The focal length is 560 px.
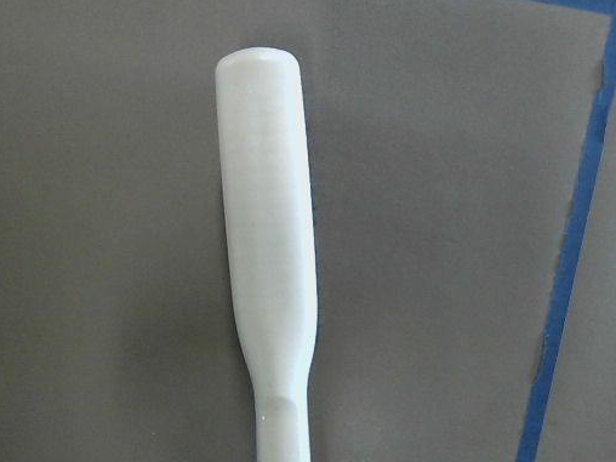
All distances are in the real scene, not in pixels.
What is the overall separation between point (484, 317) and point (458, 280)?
24 mm

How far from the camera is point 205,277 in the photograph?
1.031 feet

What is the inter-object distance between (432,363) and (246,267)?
0.12 meters

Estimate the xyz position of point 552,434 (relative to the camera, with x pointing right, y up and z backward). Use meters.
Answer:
(0.134, -0.112, -0.300)

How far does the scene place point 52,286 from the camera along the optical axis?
321 mm

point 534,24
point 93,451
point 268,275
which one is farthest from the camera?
point 93,451

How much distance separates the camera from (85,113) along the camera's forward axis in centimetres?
31.8

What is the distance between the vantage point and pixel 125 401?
0.32 m

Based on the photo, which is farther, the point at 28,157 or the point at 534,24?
the point at 28,157

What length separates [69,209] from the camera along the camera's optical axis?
1.050 feet

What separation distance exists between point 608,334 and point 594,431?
0.05 metres

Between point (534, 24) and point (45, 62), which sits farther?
point (45, 62)

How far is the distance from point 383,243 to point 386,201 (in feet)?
0.07

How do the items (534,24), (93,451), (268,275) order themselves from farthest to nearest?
(93,451)
(534,24)
(268,275)

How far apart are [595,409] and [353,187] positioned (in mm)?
180

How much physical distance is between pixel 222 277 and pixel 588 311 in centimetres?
20.1

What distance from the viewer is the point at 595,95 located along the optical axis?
297 mm

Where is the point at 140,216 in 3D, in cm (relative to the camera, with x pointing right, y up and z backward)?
(-9.4, 0.8, -31.7)

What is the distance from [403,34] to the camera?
11.98 inches

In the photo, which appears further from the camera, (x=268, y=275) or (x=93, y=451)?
(x=93, y=451)

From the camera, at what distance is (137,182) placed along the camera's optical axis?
317 millimetres

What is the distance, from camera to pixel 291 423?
0.25 metres

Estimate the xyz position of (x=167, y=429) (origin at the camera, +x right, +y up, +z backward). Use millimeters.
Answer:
(-79, -112, -316)
